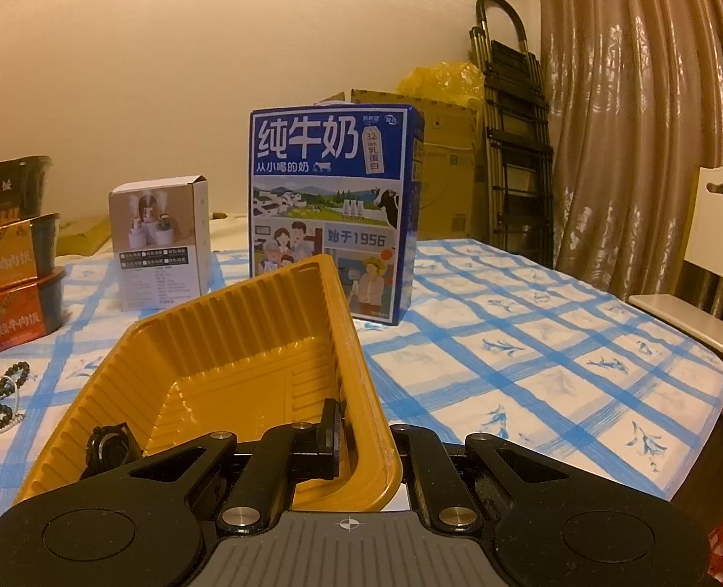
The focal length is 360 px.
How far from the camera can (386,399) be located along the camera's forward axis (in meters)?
0.32

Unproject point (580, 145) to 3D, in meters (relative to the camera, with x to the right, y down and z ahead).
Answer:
(1.057, -0.734, 1.458)

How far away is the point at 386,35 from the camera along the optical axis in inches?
50.03

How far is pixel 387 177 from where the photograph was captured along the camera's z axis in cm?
42.9

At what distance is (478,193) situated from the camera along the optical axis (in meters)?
1.45

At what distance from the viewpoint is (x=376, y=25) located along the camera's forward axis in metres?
1.24

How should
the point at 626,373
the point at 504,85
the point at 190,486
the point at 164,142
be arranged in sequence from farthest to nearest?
the point at 504,85 → the point at 164,142 → the point at 626,373 → the point at 190,486

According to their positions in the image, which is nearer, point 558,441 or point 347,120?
point 558,441

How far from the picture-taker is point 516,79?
1.48 meters

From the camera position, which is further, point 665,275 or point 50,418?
point 665,275

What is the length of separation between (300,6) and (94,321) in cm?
133.8

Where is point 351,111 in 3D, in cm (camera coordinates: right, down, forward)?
(-1.1, -22.5, 41.7)

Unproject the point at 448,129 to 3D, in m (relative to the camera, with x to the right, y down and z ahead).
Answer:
(0.240, -0.454, 0.927)

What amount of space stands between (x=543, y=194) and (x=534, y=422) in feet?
5.52

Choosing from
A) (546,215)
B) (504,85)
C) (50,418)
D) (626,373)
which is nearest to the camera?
(50,418)

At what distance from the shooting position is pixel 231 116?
1.15 meters

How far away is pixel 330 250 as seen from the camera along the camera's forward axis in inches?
18.93

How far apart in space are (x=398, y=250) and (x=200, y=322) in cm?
24.8

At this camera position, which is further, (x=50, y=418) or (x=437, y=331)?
(x=437, y=331)

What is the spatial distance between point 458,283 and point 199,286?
1.450ft

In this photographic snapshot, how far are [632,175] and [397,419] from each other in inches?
63.34

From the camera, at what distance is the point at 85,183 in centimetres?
98.2

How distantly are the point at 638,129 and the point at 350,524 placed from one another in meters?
1.76
